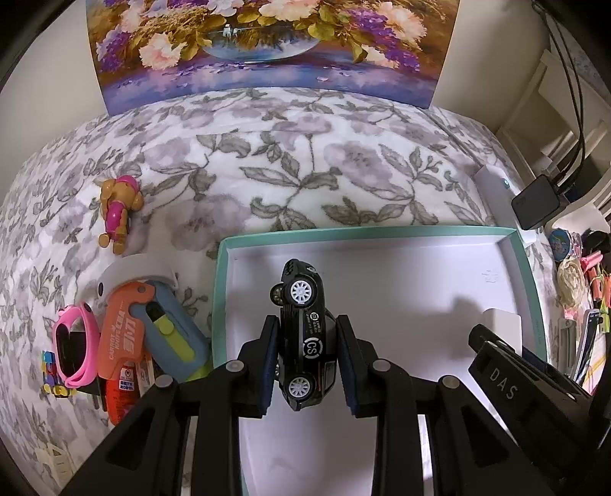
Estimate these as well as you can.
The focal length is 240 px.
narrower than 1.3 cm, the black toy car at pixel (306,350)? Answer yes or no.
no
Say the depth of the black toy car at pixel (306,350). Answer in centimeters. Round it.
approx. 10 cm
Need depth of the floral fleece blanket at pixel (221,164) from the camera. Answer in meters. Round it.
approx. 0.21 m
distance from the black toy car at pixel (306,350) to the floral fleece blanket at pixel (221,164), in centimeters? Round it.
approx. 20 cm
